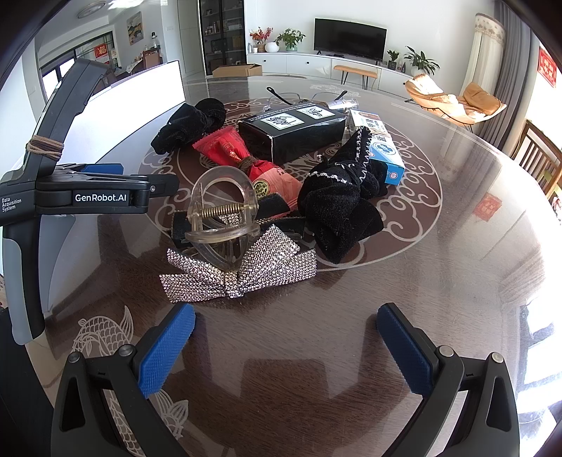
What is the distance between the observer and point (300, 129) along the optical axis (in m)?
0.175

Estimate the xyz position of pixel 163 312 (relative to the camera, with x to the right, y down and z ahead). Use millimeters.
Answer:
(-73, 42, 110)

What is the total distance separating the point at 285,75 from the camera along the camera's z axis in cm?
222.6

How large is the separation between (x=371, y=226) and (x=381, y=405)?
10.2cm

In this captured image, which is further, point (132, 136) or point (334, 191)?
point (132, 136)

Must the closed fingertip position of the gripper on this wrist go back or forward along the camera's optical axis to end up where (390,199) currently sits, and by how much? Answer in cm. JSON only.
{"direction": "forward", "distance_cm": 3.9}

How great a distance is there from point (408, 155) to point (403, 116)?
171 mm

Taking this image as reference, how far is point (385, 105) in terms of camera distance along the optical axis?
0.336m

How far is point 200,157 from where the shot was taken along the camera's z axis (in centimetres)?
20.5

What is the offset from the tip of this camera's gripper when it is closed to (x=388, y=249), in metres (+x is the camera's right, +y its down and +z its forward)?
(0.071, -0.031, 0.009)

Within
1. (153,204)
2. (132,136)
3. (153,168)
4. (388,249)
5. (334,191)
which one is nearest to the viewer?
(334,191)

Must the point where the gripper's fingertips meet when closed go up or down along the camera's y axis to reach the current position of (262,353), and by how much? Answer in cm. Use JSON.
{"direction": "down", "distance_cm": 2.0}

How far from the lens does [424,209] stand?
16.2cm

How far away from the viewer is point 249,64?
2.173m

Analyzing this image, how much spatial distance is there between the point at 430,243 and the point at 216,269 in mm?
152

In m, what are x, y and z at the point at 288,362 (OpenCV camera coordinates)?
(0.002, 0.061, 0.098)

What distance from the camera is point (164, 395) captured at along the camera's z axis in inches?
3.20

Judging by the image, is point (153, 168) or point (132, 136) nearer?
point (153, 168)

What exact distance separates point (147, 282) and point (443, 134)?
1.568 ft

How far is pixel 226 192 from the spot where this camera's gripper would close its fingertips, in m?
0.101

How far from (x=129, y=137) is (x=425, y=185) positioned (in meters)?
0.440

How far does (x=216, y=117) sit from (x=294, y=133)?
116 millimetres

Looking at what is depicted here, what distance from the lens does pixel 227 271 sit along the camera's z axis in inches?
4.11

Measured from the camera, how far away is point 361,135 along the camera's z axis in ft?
0.475

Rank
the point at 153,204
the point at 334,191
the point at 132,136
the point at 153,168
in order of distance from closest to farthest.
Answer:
the point at 334,191, the point at 153,204, the point at 153,168, the point at 132,136

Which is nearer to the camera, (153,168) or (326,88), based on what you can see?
(153,168)

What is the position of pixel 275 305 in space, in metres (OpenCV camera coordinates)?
(-0.005, 0.035, 0.116)
